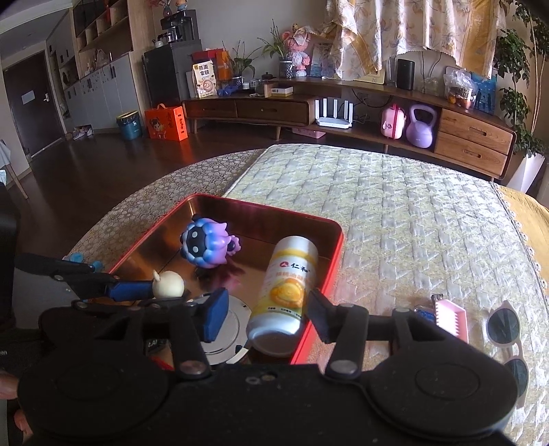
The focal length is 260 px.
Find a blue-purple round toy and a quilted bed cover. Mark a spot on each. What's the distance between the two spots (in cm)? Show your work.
Blue-purple round toy: at (206, 242), depth: about 24.3 cm
Quilted bed cover: at (424, 230), depth: about 30.7 cm
Gap across the image: about 27.5 cm
Depth gap = 30.7 - 24.3 = 6.4 cm
Total distance = sqrt(gap across the image^2 + depth gap^2) = sqrt(27.5^2 + 6.4^2) = 28.2 cm
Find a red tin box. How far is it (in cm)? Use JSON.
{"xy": [260, 226], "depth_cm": 28.3}
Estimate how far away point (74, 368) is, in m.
0.04
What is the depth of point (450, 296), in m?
0.22
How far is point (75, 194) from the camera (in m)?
1.62
